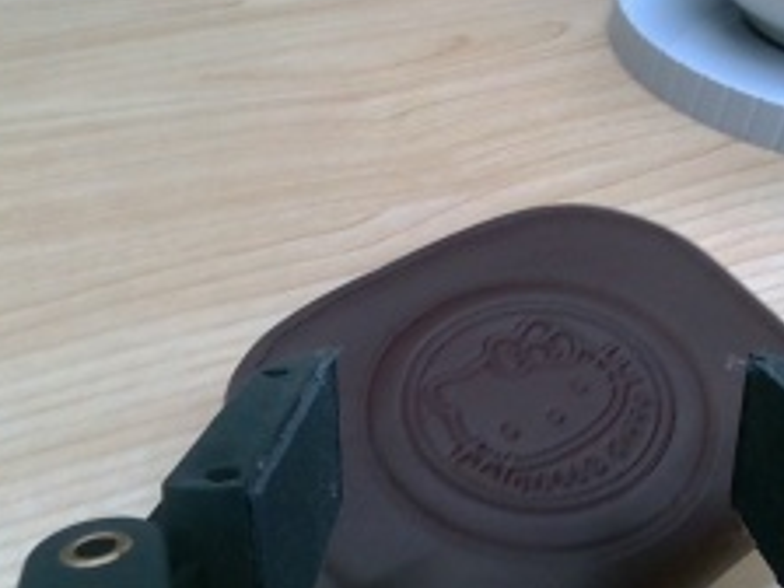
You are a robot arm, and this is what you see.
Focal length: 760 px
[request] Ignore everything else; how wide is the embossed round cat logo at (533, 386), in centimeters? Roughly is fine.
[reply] 5
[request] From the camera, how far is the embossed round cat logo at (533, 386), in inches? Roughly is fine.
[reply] 5
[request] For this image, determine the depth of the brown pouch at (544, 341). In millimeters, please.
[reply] 146
